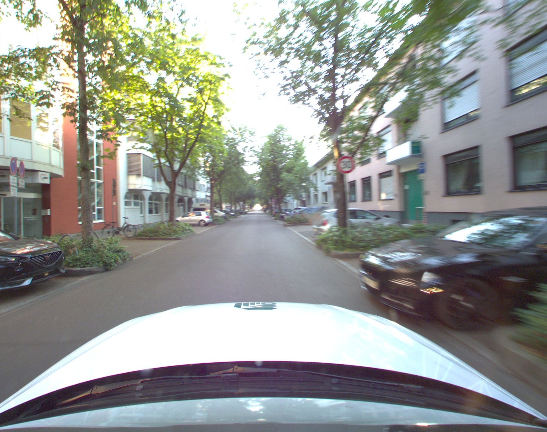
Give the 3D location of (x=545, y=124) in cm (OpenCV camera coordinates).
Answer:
(829, -280, 855)

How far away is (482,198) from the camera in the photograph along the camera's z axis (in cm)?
1095

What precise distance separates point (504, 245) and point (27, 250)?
7.92 m

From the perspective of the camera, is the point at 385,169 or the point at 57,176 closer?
the point at 57,176

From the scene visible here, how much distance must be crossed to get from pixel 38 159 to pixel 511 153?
18813 millimetres

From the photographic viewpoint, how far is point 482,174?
10.8 metres

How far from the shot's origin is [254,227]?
2174cm

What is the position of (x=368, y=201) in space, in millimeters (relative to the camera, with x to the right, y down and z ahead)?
(7556, -1236, 21476)

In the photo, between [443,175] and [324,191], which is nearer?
[443,175]

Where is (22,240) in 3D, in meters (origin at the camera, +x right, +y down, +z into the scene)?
(-5.77, 0.56, 5.44)

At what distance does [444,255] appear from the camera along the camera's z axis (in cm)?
362

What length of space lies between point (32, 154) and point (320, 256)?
41.4ft

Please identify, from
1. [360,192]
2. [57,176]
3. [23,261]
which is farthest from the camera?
[360,192]

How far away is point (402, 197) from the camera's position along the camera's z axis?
1700cm

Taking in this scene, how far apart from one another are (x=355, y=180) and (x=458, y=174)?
11821 mm

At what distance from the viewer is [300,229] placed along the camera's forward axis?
18.5 meters

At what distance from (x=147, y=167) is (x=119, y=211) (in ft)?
15.2

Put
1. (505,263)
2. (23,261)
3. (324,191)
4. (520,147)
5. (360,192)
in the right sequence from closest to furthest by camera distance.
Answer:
(505,263), (23,261), (520,147), (360,192), (324,191)

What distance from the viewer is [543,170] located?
937 centimetres

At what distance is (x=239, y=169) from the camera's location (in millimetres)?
33970

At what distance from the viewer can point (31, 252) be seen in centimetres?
476

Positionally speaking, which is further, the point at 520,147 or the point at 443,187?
the point at 443,187

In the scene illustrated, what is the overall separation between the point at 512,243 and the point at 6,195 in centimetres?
1690
